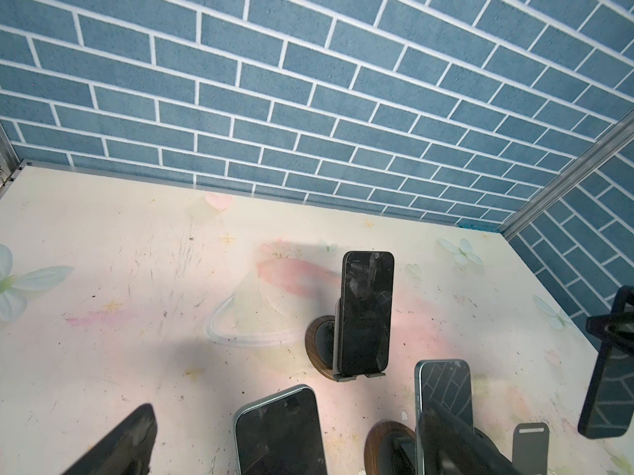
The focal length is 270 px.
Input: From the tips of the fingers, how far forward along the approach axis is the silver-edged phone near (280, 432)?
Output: 68 mm.
